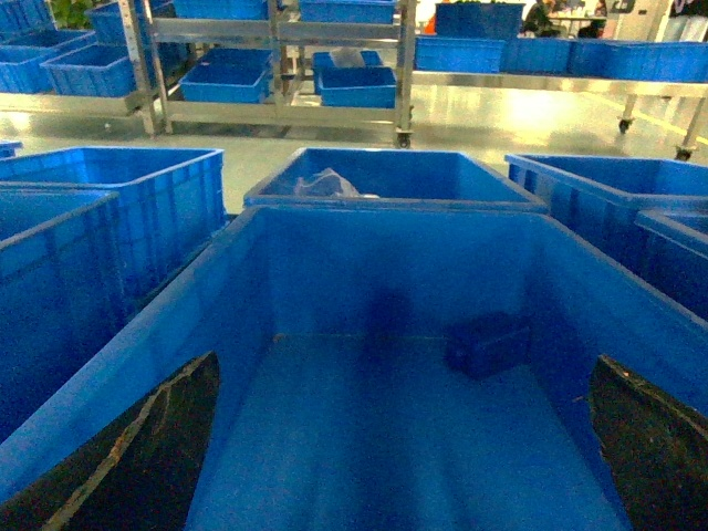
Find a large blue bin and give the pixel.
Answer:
(332, 266)

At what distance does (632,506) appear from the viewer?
0.089m

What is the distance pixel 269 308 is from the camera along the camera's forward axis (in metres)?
0.501

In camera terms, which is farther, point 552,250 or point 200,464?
point 552,250

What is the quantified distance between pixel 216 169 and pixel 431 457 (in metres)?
0.739

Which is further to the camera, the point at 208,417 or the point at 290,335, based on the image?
the point at 290,335

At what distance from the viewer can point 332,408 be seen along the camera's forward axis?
1.382 ft

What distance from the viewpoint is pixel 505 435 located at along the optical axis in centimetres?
39.0

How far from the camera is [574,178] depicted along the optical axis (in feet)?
2.059

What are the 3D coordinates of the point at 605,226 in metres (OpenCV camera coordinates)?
(0.297, -0.062, 0.550)

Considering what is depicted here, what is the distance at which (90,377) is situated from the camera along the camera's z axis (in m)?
0.193

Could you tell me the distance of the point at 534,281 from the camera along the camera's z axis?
0.462 metres

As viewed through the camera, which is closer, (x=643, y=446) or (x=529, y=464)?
(x=643, y=446)

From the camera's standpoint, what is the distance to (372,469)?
0.363m

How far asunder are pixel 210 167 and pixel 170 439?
86.1cm

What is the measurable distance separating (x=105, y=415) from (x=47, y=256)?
0.281 m

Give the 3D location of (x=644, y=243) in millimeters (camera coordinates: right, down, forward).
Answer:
(303, -35, 482)

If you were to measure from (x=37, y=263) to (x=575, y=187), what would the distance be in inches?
24.90
